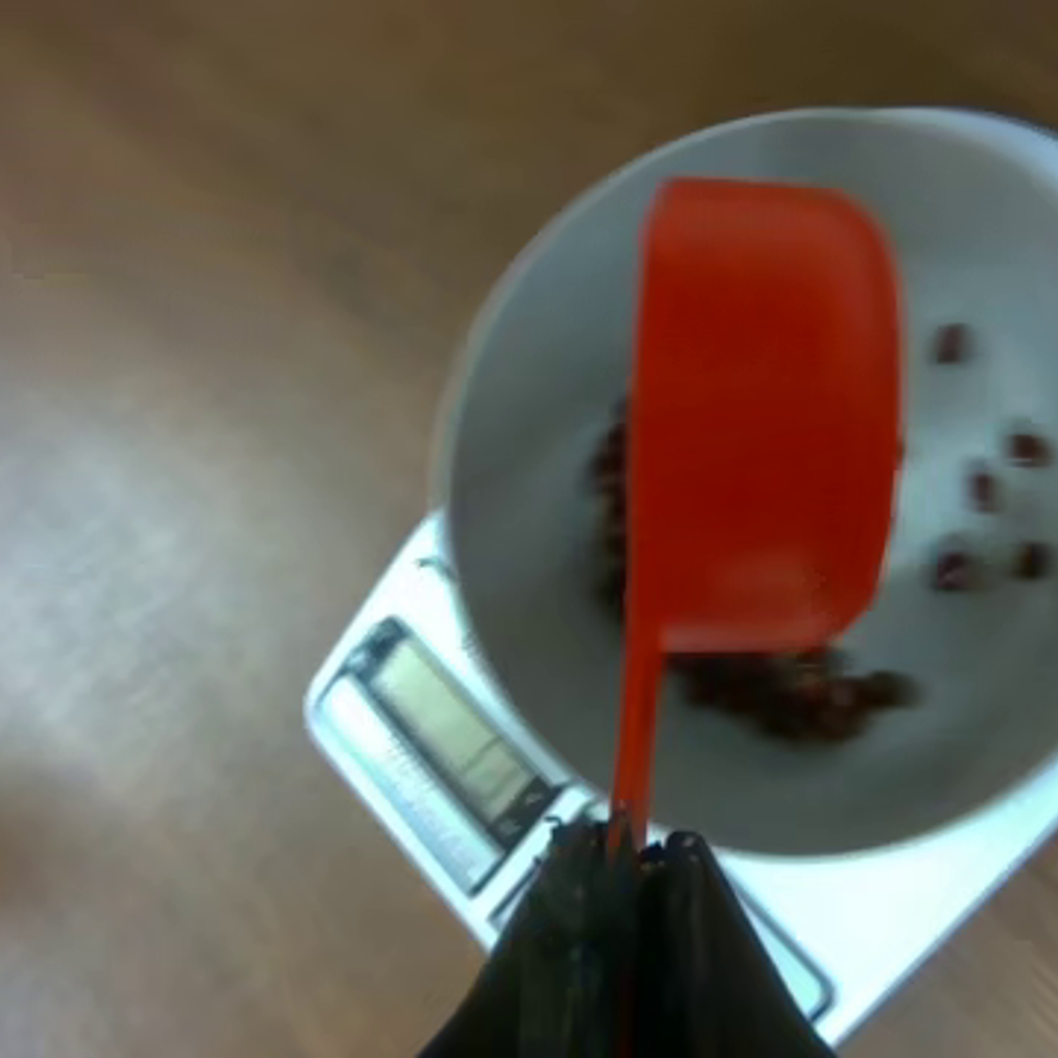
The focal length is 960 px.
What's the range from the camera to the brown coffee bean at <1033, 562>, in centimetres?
Approx. 17.3cm.
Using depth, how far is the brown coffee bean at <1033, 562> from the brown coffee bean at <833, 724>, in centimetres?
Approx. 4.7cm.
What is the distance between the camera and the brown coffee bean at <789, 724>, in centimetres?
Approx. 18.2cm.
